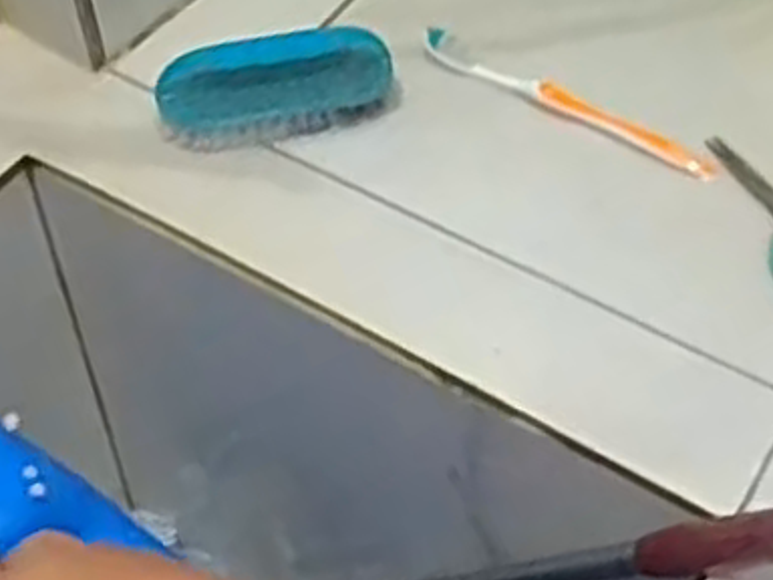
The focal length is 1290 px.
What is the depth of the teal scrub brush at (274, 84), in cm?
67.0
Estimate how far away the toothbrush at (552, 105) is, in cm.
68.9
